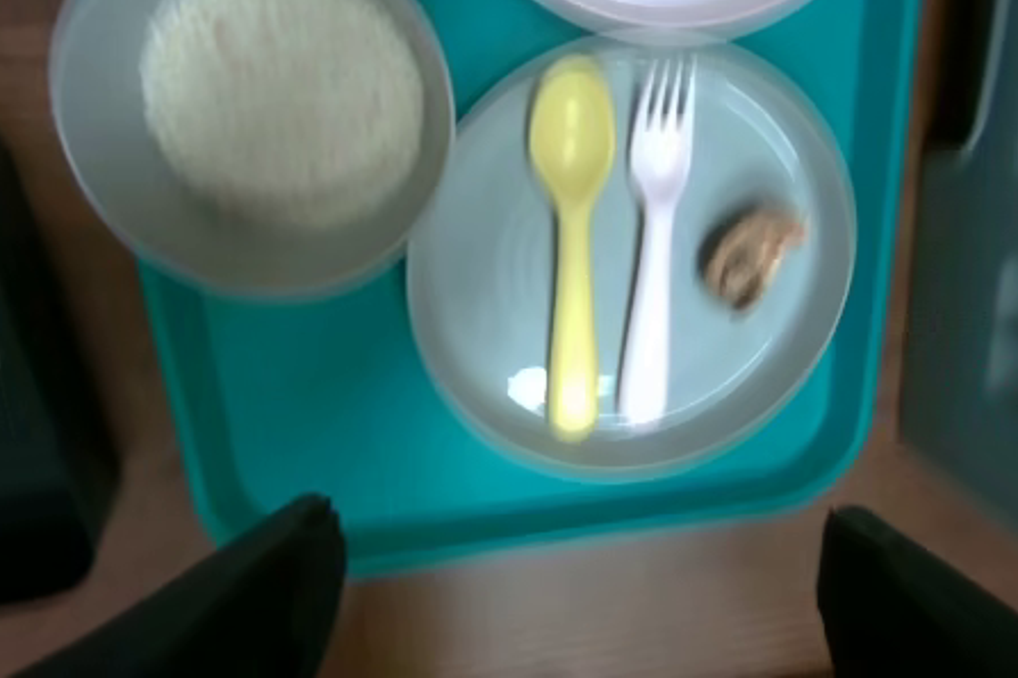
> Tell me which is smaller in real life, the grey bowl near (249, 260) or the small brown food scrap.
the small brown food scrap
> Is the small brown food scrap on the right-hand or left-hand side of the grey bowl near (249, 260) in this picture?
right
